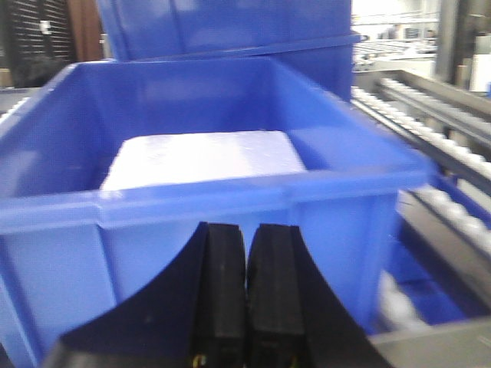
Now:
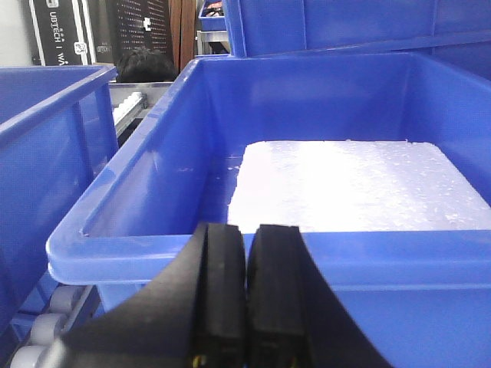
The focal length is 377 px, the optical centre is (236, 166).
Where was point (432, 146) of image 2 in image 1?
[282, 134]
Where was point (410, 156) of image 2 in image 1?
[261, 142]
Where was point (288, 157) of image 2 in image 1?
[161, 148]
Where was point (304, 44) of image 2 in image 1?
[178, 49]
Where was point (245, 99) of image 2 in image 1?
[128, 99]
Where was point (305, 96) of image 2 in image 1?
[183, 96]
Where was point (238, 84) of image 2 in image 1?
[120, 86]
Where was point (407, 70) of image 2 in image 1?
[266, 72]
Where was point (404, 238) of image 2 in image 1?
[182, 185]
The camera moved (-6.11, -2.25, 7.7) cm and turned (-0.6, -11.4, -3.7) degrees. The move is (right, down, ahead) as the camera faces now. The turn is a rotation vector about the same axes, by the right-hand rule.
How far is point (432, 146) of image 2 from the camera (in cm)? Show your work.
In image 1: (282, 134)
Lens distortion: small
Without the rotation = (282, 134) rotated by (0.6, 11.4, 3.7) degrees = (363, 134)
Disparity in x = 363 - 432 = -69 px
Pixels from centre = 363 - 236 = 127 px
Depth = (focal length * move right - pixels from centre * move ahead) / disparity = (377 * (-6.11) - 127 * 7.7) / (-69) = (-2303.47 - 977.9) / (-69) = -3281.37 / (-69) = 47.6 cm
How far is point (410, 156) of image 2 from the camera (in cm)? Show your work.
In image 1: (261, 142)
Lens distortion: small
Without the rotation = (261, 142) rotated by (0.6, 11.4, 3.7) degrees = (340, 141)
Disparity in x = 340 - 410 = -70 px
Pixels from centre = 340 - 236 = 104 px
Depth = (focal length * move right - pixels from centre * move ahead) / disparity = (377 * (-6.11) - 104 * 7.7) / (-70) = (-2303.47 - 800.8) / (-70) = -3104.27 / (-70) = 44.3 cm
